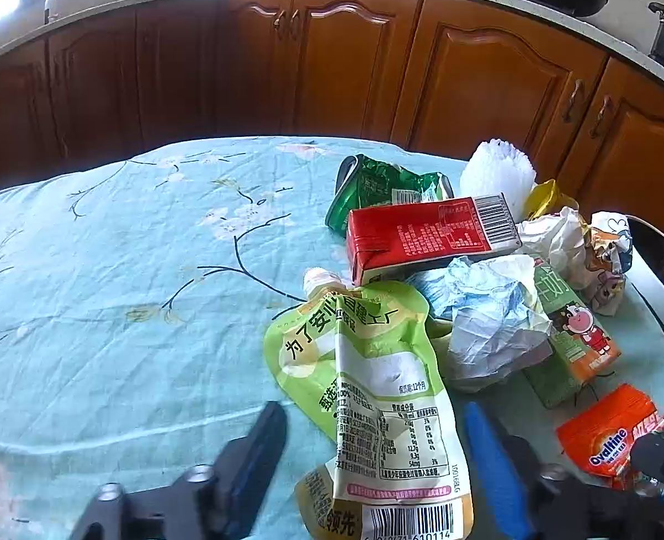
Q: The pale teal flowered cloth at <95, 293> and the point at <419, 340>: distance? In millimetres, please.
A: That's roughly 227 millimetres.
Q: Report the depth value at the flat light-green plastic pouch at <377, 393>. In millimetres, please.
A: It's 133 millimetres away.
Q: Estimate how far from the lens the point at <235, 423> is. In millimetres, please.
A: The camera is 156 millimetres from the point at <235, 423>.
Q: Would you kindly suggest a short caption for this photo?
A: Empty packaging piled on a flowered cloth
Q: Tell which is farther away: the pale teal flowered cloth at <95, 293> or the point at <611, 431>.
A: That's the pale teal flowered cloth at <95, 293>.
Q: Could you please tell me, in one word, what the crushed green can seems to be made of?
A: Metal
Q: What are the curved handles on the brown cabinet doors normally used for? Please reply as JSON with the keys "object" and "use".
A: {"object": "cabinet door handle", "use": "pulling the cabinet door open or closed"}
